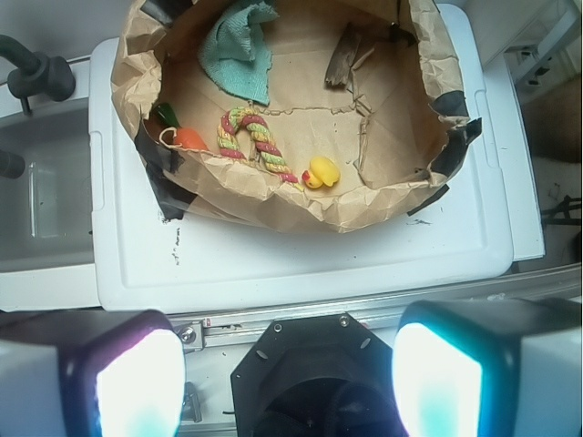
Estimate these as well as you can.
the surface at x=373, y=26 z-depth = 30.2 cm
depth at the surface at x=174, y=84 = 30.8 cm
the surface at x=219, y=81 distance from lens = 30.7 cm
